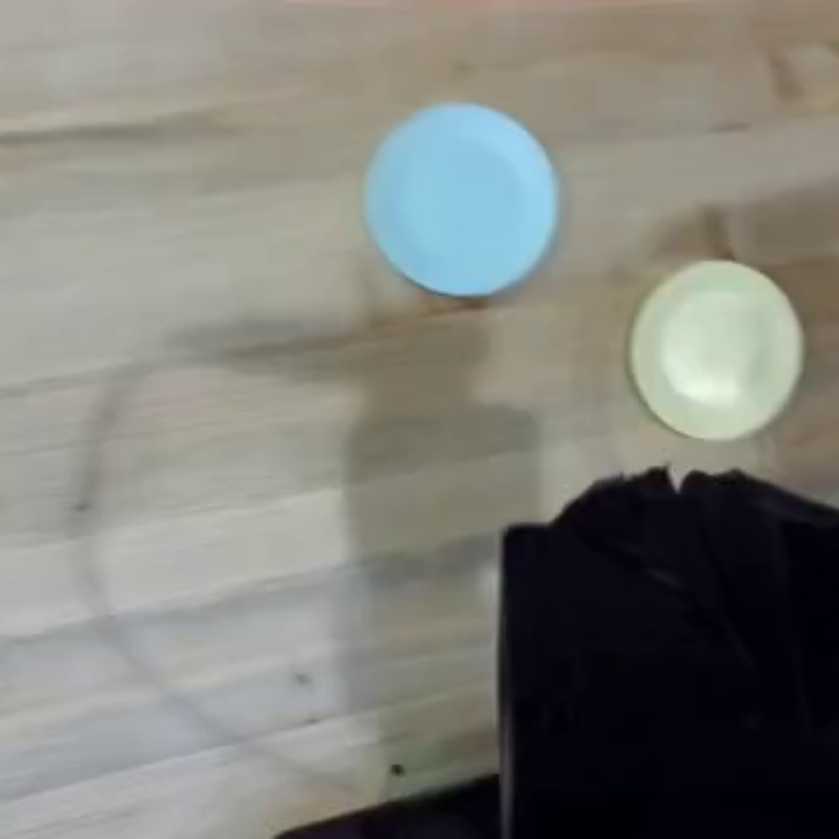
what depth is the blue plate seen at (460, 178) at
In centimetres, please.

51.0 centimetres, roughly.

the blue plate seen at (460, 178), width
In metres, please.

Something like 0.116 metres.

